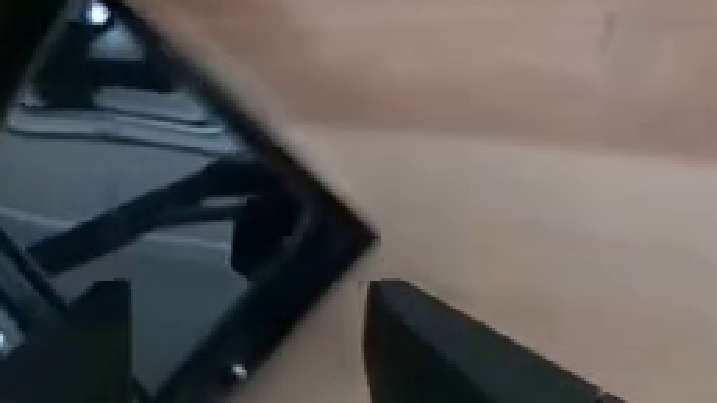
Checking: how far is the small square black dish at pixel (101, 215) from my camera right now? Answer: 127 millimeters
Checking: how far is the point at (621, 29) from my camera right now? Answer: 101 millimeters
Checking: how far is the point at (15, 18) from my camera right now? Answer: 120 millimeters
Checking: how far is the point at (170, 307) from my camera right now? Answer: 124 millimeters
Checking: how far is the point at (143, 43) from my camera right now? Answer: 118 millimeters
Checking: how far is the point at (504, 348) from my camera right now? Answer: 89 millimeters
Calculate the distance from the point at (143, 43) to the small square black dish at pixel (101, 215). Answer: 26 millimeters
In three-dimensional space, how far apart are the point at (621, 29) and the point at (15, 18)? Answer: 78 millimeters
